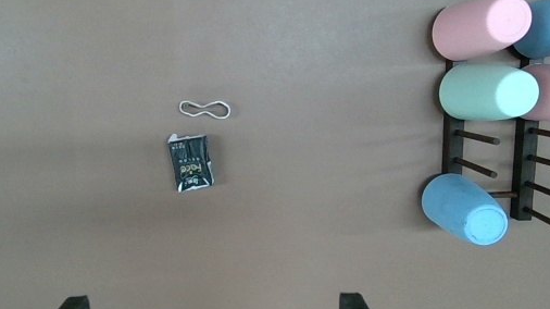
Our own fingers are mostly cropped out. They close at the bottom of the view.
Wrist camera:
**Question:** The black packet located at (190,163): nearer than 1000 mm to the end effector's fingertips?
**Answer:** yes

